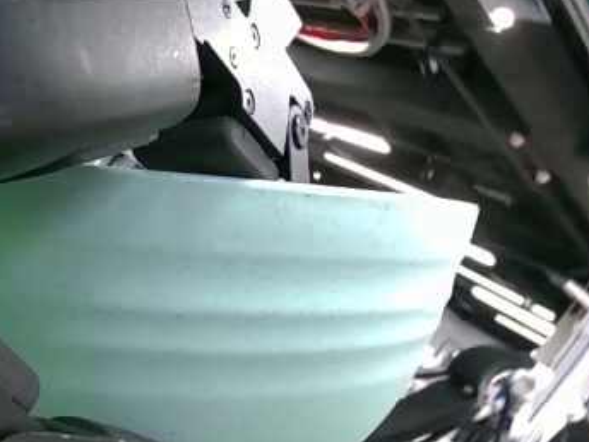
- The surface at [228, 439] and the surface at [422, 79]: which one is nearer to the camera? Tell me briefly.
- Looks like the surface at [228, 439].
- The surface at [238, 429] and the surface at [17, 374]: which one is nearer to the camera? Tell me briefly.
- Looks like the surface at [17, 374].
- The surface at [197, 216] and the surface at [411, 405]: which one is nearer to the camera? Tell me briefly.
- Looks like the surface at [197, 216].
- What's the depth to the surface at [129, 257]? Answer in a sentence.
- The surface at [129, 257] sits about 5.6 inches away.
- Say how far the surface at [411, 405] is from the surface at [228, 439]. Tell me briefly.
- Close to 79.8 inches.
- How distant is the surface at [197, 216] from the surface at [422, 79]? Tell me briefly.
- approx 259.7 inches
